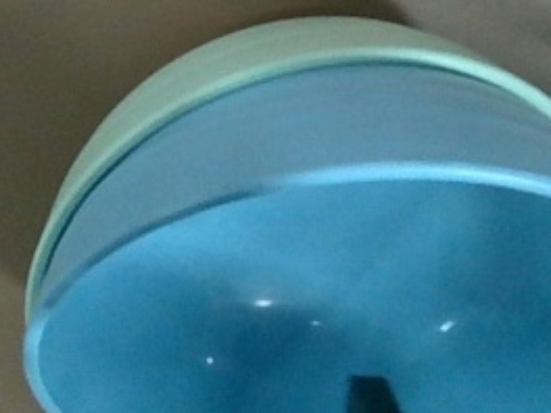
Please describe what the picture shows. The picture shows a glossy blue bowl nested inside a pale green bowl against a plain brownish surface, with a small dark shape at the bottom edge.
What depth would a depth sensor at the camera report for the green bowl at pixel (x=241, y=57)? 16.3cm.
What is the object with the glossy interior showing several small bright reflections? It is a blue bowl.
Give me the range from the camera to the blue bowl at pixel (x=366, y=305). 24.7cm.
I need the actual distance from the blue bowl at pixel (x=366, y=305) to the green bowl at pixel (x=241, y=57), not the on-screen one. 10.8cm.
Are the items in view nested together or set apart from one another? Nested together
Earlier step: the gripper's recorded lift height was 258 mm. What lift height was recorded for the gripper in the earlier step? 258 mm
